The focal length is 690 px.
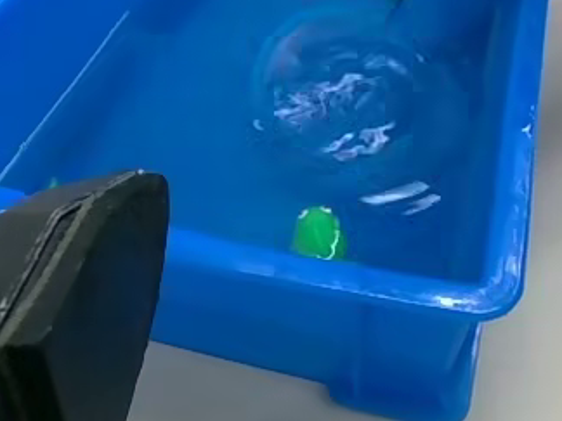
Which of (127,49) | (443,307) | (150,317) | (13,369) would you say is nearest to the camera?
(13,369)

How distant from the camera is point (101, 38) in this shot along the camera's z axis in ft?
1.01

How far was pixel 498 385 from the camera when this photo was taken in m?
0.22

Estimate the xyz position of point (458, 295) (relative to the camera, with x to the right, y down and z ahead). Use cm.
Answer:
(4.4, 2.1, 16.4)

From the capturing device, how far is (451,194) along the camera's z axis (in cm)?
26.0

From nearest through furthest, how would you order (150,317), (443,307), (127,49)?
(150,317)
(443,307)
(127,49)

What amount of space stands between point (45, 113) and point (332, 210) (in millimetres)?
123

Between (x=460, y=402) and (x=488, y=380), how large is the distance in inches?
0.68

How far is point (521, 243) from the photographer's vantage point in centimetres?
17.5

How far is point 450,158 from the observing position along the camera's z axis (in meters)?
0.27

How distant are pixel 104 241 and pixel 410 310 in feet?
0.35

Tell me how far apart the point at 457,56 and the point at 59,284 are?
28.3cm

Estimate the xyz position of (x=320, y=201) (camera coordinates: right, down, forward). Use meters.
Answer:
(0.015, -0.003, 0.260)

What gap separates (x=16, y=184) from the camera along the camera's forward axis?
274mm

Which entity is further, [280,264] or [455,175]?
[455,175]

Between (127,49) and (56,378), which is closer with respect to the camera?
(56,378)

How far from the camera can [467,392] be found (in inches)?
8.45

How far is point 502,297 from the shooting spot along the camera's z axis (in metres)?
0.16

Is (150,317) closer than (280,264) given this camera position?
Yes

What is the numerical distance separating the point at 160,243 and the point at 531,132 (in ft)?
0.47

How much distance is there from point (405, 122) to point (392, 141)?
13mm

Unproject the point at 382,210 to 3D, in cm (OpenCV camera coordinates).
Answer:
(3.9, 0.0, 25.6)

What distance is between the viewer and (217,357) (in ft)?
0.78
